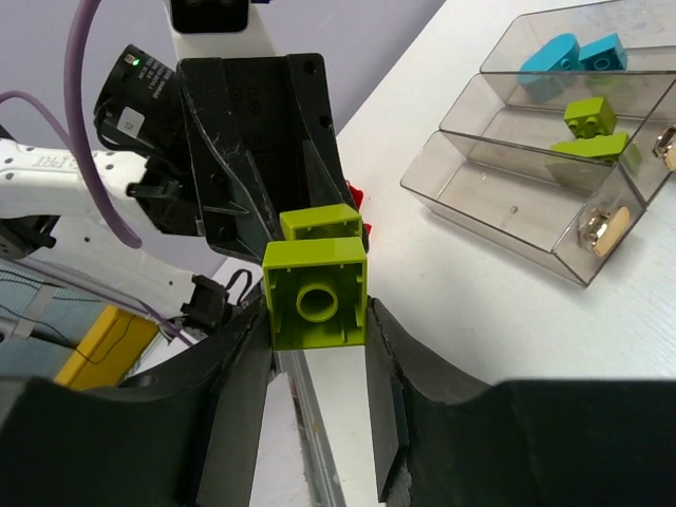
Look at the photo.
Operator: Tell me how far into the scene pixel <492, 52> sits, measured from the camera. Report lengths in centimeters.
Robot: roughly 47.1 centimeters
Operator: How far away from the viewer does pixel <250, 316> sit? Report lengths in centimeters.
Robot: roughly 12.2 centimeters
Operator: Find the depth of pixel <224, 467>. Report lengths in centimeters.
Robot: roughly 8.3 centimeters
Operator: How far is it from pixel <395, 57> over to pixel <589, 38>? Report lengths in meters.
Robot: roughly 0.458 meters
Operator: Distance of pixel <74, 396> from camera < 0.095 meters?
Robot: yes
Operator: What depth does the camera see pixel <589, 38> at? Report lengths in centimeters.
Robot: roughly 42.6 centimeters
